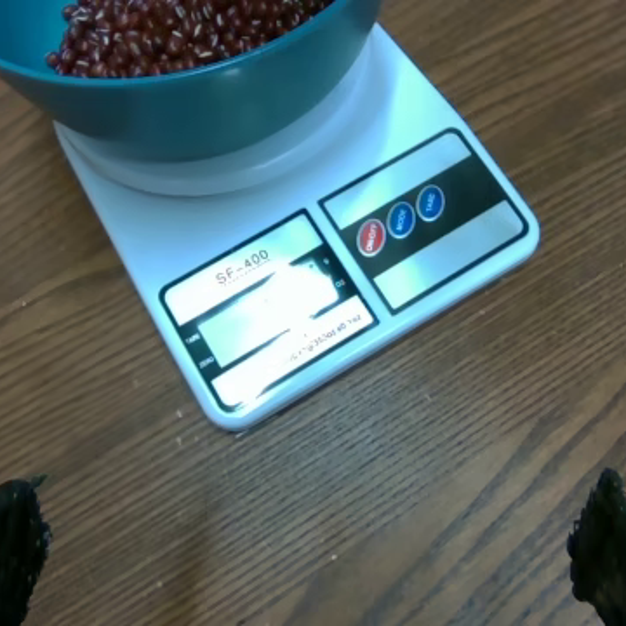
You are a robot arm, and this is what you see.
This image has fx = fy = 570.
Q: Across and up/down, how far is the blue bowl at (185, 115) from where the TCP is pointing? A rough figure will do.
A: 4 centimeters left and 5 centimeters up should do it.
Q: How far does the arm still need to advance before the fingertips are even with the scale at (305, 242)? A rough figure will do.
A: Still 15 centimeters.
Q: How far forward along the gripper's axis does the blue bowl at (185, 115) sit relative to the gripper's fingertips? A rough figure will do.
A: 11 centimeters in the pointing direction.
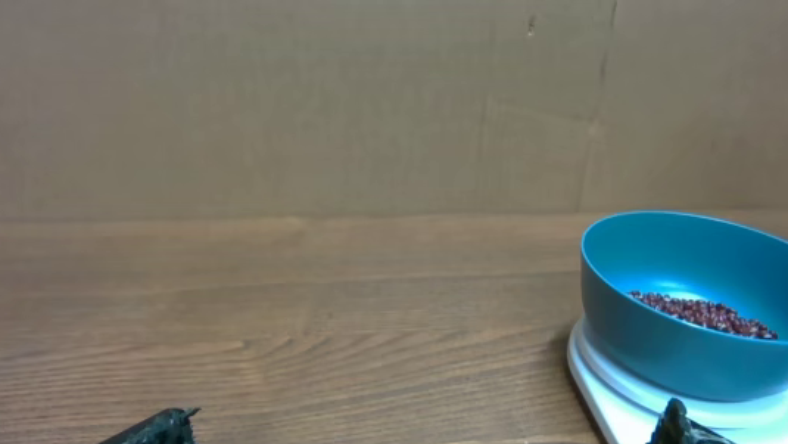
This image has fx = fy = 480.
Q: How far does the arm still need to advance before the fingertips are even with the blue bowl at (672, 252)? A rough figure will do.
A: Still 29 centimeters.
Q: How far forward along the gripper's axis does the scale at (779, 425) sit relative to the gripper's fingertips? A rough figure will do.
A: 15 centimeters in the pointing direction.
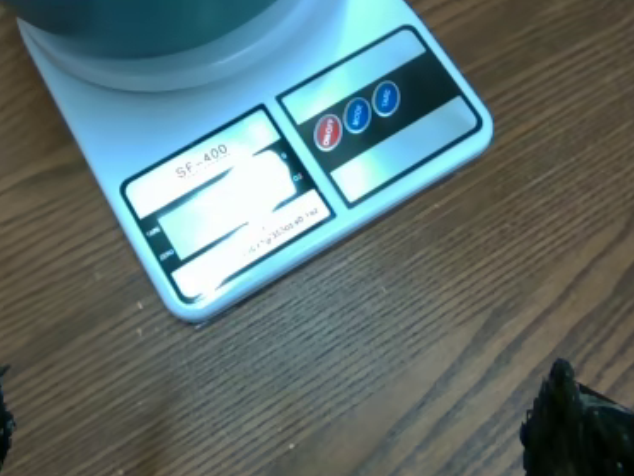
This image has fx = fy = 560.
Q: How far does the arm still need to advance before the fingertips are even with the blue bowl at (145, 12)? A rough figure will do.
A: Still 11 centimeters.
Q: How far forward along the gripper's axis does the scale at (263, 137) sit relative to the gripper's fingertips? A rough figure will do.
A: 15 centimeters in the pointing direction.
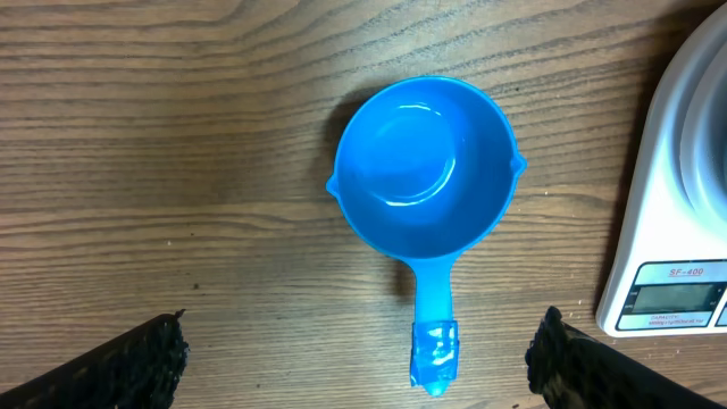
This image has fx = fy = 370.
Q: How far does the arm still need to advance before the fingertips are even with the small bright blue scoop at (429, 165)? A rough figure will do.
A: Still 13 centimeters.
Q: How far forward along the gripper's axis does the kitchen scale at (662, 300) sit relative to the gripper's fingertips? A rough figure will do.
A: 12 centimeters in the pointing direction.
